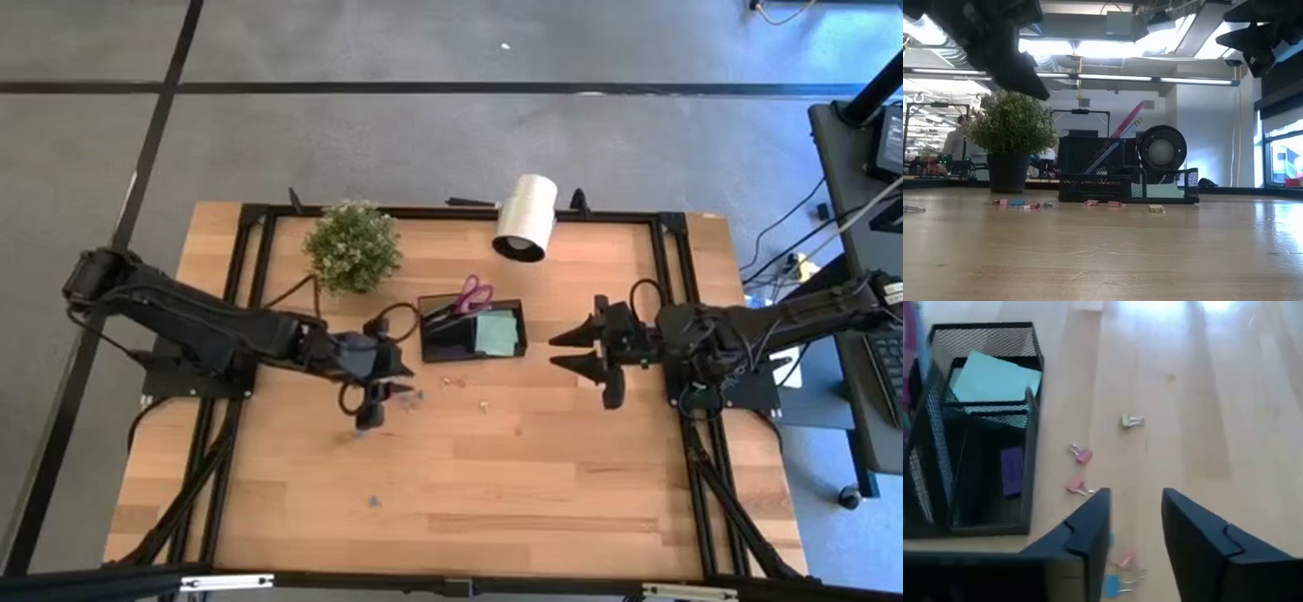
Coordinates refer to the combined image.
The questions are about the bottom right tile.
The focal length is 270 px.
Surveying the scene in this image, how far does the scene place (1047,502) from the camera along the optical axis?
0.24 m

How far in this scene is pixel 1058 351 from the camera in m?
0.34

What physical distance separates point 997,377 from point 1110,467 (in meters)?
0.16

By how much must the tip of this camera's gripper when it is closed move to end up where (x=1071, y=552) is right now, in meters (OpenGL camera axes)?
(-0.020, -0.002, 0.050)

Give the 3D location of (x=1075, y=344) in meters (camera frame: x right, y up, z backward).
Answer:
(-0.034, 0.137, -0.347)

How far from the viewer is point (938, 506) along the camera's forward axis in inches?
8.10

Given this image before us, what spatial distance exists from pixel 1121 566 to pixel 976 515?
13.0 cm

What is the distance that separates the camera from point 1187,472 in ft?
0.86

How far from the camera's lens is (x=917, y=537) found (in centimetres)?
22.2

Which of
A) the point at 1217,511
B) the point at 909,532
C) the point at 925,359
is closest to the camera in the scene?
the point at 925,359

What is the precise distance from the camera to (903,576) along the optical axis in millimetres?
36

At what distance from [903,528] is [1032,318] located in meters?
0.30

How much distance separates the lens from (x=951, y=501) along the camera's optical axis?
0.21m

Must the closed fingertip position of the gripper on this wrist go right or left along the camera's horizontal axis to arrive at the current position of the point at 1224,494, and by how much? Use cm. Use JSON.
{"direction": "right", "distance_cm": 10.2}

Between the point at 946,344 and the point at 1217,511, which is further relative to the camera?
the point at 946,344

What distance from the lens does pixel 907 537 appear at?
22.4cm

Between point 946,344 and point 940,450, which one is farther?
point 946,344

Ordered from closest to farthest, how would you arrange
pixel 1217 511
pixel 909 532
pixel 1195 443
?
pixel 909 532, pixel 1217 511, pixel 1195 443

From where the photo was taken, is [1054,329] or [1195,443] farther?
[1054,329]

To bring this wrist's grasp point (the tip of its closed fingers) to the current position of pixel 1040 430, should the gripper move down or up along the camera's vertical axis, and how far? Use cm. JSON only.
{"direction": "up", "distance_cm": 4.1}

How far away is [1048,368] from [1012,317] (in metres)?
0.11

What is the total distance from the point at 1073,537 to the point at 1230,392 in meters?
0.31

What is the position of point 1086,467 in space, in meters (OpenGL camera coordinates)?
(-0.016, -0.015, -0.264)

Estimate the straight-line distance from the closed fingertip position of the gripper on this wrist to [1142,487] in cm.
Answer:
14.8

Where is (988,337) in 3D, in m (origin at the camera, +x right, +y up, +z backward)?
(-0.120, 0.119, -0.286)

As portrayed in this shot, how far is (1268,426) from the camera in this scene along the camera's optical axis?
0.29 m

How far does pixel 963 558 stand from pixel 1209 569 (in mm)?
55
